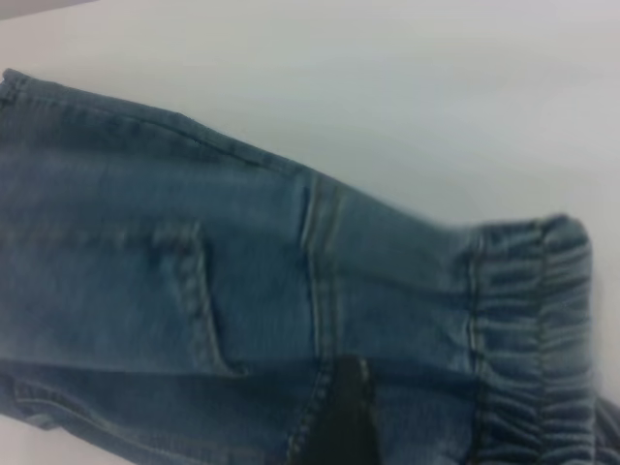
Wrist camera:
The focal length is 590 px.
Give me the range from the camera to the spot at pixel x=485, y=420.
263 mm.
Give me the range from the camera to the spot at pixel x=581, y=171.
284 mm.
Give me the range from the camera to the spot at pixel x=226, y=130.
381 mm.
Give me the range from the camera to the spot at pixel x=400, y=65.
345 mm.
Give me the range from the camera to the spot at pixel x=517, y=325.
269 mm.
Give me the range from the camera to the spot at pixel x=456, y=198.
303 mm.
